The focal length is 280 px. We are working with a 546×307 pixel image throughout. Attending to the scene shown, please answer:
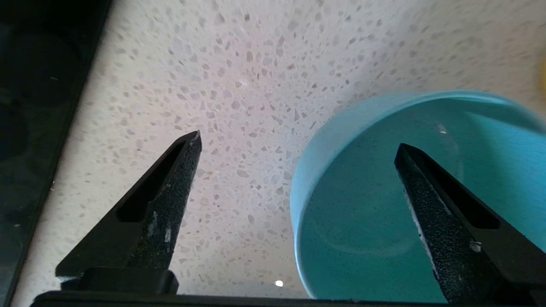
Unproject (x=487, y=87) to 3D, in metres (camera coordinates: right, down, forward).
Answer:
(0.114, -0.037, 0.147)

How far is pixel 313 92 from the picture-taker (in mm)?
139

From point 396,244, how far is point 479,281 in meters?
0.103

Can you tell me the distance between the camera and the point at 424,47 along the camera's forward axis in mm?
138

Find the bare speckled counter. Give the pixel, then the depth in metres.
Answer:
[239,85], 0.135 metres

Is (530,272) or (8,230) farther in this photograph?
(8,230)

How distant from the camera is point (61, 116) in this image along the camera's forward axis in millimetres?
128

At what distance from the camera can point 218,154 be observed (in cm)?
14.3

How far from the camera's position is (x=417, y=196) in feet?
0.316

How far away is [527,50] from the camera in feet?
0.464

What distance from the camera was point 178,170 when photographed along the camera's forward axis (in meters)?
0.092

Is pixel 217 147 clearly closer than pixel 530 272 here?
No

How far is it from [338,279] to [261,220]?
0.168 ft

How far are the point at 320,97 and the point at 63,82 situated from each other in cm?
12.0

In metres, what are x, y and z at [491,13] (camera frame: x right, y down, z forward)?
(0.105, -0.069, 0.133)

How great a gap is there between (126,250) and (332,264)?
0.377 feet

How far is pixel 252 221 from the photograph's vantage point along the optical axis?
15.7 centimetres
